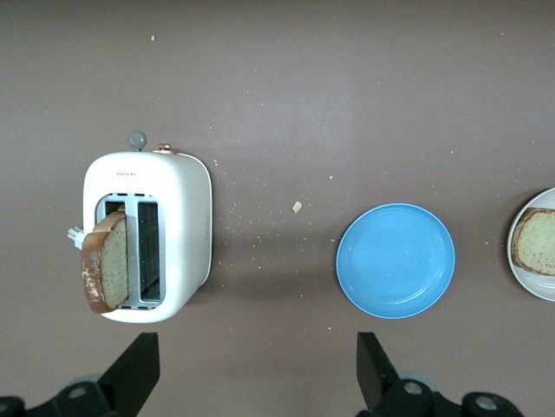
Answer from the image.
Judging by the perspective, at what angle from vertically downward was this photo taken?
7°
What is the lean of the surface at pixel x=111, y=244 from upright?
4°
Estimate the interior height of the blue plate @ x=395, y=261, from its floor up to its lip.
0.017m
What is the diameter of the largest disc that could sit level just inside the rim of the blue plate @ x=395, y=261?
0.185m
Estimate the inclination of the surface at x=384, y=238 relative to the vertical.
89°
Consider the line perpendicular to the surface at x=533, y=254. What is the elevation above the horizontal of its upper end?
87°
